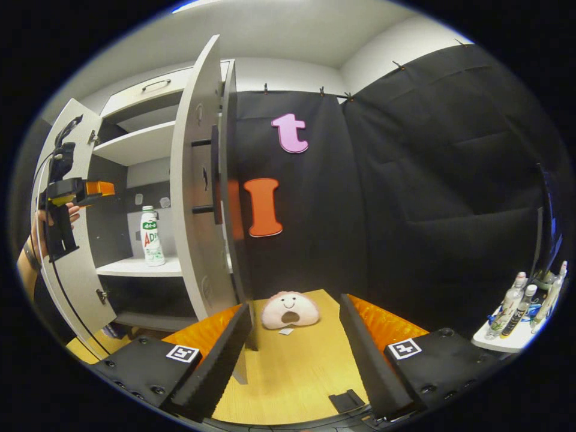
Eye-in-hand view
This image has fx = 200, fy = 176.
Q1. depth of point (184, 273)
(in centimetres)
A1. around 19.2 cm

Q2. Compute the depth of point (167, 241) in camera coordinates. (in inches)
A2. around 27.2 in

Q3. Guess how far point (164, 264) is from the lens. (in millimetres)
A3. around 524 mm

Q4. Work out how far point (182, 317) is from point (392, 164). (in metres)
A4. around 1.197 m

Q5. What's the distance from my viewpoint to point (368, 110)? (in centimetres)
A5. around 91.7 cm

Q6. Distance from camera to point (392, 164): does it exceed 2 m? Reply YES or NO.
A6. NO

